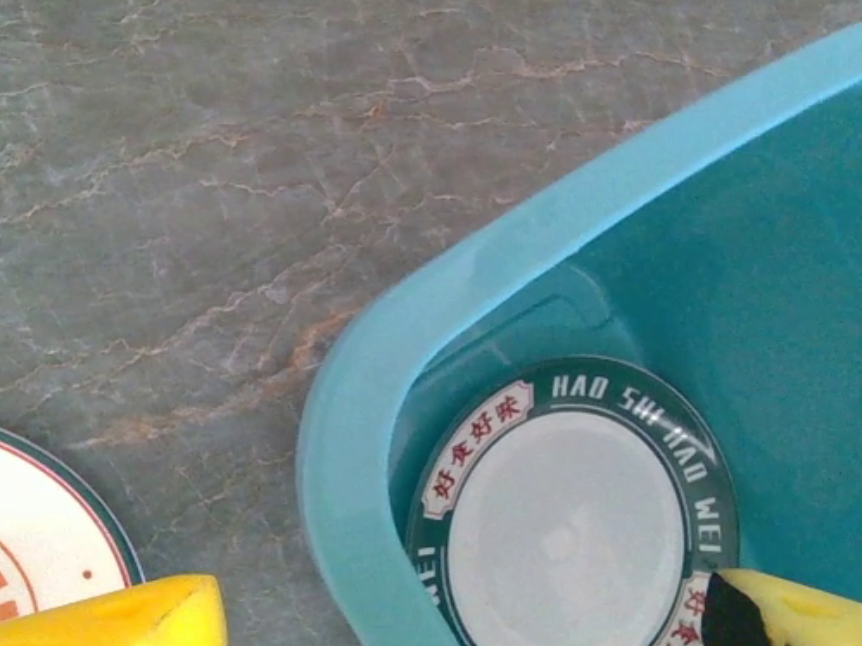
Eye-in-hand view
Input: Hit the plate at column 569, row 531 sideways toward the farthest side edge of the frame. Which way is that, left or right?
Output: left
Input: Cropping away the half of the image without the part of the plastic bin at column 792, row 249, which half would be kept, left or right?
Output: right
